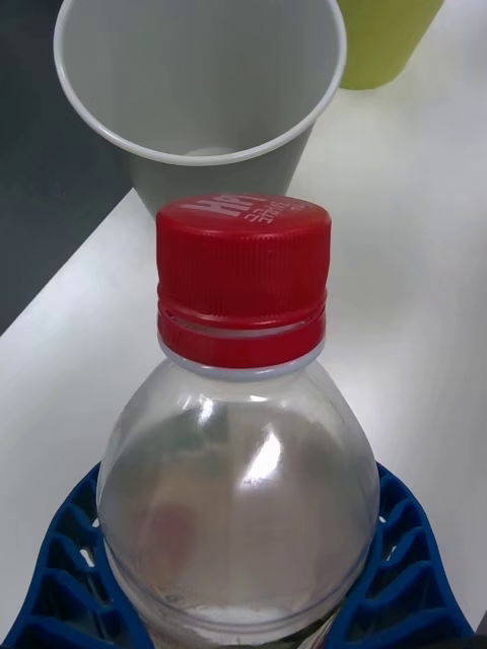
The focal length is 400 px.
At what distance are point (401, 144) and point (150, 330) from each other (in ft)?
1.34

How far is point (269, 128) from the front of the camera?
1.472 ft

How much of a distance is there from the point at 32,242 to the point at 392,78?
1.739 ft

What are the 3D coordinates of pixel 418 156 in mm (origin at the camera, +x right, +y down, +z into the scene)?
(235, -226, 526)

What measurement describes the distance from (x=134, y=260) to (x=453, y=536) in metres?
0.48

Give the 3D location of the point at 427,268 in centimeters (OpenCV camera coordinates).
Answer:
(23.0, -7.2, 49.1)

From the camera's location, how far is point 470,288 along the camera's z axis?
0.49m

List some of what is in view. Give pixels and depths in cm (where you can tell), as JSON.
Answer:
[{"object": "red screw cap", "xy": [245, 274]}, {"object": "gray bin", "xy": [152, 193], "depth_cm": 32.8}, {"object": "green bin", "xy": [379, 42], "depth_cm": 46.8}, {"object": "plastic bottle", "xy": [239, 488]}]

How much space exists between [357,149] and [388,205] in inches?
3.47

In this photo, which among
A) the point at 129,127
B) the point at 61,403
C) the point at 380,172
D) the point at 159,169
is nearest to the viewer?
the point at 159,169

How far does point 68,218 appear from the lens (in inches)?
19.84

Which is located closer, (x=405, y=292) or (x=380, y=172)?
(x=405, y=292)

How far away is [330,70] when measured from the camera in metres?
0.29

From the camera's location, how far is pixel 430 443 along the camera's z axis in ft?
1.46

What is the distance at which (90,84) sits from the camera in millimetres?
323

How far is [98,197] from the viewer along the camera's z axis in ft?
1.68

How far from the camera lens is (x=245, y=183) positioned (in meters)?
0.30

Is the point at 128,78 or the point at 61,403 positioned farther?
the point at 61,403
